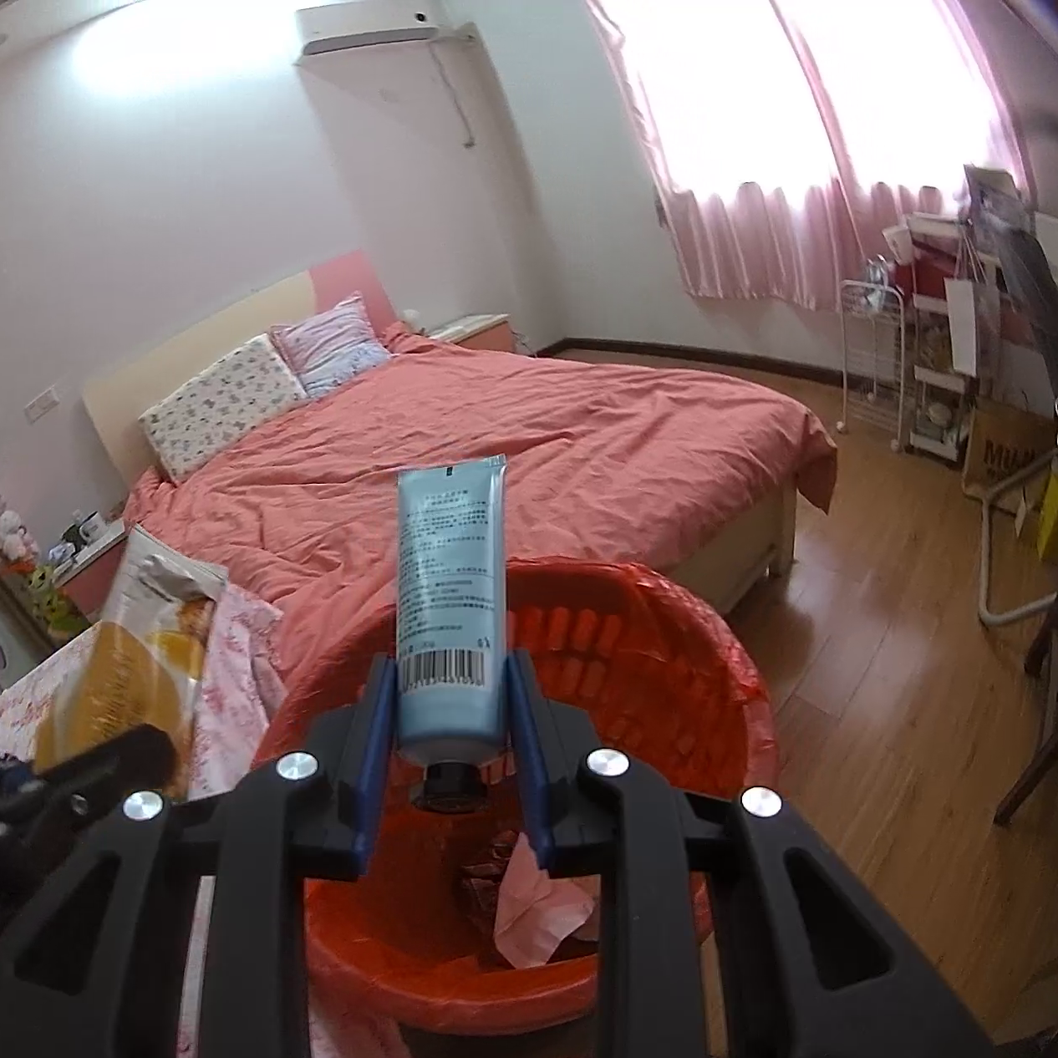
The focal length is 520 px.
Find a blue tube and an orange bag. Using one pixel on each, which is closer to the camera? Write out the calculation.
Blue tube: pixel (454, 563), depth: about 14.0 cm
Orange bag: pixel (621, 643), depth: about 31.5 cm
Compare the depths: 14.0 < 31.5
Answer: blue tube
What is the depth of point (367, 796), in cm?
7.6
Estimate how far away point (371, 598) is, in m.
0.782
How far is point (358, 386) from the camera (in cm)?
194.2
